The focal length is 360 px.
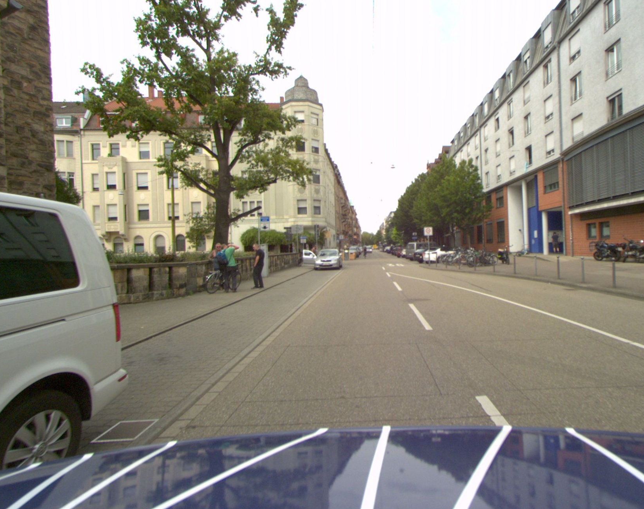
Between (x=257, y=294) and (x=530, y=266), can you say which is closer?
(x=257, y=294)

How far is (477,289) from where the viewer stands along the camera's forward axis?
1155 cm

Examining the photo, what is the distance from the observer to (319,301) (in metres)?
11.2

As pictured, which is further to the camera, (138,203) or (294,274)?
(138,203)

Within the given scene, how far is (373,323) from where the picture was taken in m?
7.69

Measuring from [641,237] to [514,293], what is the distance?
1198 centimetres

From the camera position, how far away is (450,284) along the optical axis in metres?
13.0

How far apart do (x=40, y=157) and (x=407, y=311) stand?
1167 centimetres

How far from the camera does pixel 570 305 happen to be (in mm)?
8051

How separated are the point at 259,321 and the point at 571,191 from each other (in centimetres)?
2242

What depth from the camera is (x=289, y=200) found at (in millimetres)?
43346

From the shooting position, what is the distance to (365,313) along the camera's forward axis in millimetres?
9072

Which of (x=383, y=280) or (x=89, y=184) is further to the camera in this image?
(x=89, y=184)

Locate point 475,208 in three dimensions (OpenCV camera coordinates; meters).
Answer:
(16.92, -5.03, 36.28)

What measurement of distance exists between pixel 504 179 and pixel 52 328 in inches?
1505

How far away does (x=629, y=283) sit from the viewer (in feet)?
32.7

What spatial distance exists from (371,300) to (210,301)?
5000 millimetres

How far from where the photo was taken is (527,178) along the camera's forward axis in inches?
1158

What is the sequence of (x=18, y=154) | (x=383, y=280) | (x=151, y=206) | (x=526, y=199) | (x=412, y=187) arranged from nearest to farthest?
(x=18, y=154) → (x=383, y=280) → (x=526, y=199) → (x=151, y=206) → (x=412, y=187)

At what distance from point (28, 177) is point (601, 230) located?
2622cm

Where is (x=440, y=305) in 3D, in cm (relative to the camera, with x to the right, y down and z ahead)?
(316, 132, 889)

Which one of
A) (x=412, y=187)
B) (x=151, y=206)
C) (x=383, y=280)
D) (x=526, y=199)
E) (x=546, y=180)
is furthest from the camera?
(x=412, y=187)

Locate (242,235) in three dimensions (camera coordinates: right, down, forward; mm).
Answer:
(-8651, -2206, 44230)
